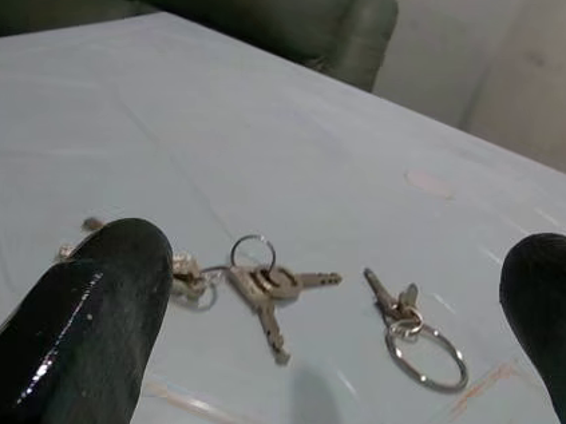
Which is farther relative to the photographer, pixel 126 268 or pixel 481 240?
pixel 481 240

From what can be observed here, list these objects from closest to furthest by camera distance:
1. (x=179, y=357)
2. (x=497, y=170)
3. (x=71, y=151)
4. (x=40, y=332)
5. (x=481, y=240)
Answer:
(x=40, y=332) → (x=179, y=357) → (x=71, y=151) → (x=481, y=240) → (x=497, y=170)

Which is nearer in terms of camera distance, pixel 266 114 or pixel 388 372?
pixel 388 372

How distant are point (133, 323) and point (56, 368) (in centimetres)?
2.0

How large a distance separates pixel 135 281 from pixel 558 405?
0.227 feet

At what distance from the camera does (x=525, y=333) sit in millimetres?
95

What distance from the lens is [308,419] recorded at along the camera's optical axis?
0.608 ft

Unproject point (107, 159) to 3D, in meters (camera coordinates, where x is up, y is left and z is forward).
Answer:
(0.028, 0.095, 0.297)

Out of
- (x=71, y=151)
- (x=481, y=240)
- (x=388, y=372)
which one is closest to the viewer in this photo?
(x=388, y=372)

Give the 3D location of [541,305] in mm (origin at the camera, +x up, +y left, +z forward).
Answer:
(-16, -43, 89)

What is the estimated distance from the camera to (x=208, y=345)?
0.650 feet

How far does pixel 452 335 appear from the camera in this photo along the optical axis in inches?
10.60

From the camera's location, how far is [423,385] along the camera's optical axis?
225 mm

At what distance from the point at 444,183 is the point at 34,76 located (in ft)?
1.205

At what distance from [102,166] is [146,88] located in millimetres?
167

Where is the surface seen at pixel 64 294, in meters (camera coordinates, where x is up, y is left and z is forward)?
(-0.011, 0.028, 0.070)

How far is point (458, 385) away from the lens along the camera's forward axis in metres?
0.234

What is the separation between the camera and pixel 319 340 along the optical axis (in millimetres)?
225

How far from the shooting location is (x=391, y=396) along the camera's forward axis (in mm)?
211

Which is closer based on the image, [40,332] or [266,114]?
[40,332]

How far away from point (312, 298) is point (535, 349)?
0.531ft

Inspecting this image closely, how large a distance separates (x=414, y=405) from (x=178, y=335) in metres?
0.095

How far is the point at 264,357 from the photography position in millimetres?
204
